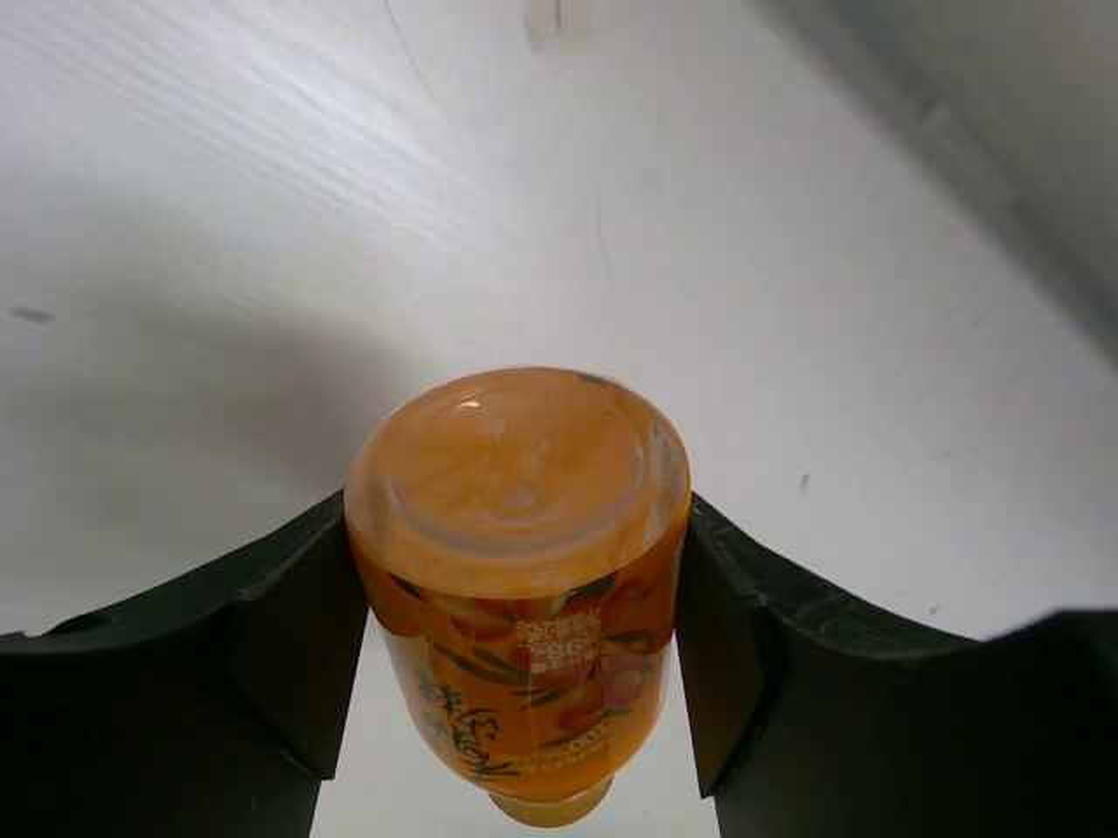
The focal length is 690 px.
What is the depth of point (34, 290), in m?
0.206
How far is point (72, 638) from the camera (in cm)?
6.8
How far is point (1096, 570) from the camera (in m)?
0.619
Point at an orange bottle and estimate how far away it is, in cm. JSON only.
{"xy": [517, 498], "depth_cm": 12.0}
